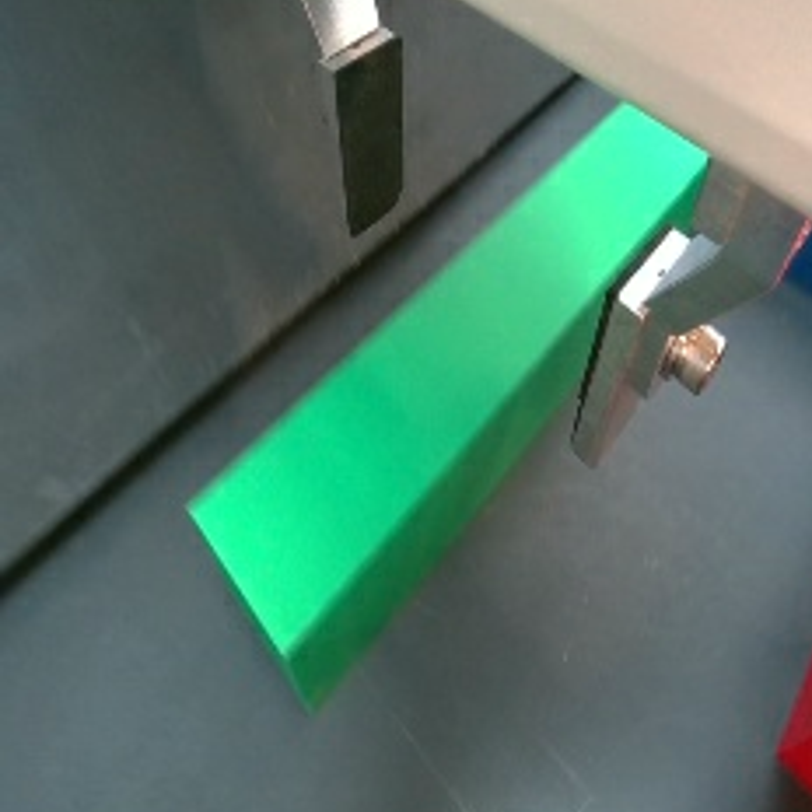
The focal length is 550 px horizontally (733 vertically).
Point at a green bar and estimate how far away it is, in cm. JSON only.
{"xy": [323, 526], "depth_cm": 12.6}
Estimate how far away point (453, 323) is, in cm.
15.5
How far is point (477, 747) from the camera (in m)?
0.139
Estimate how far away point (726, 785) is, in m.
0.137
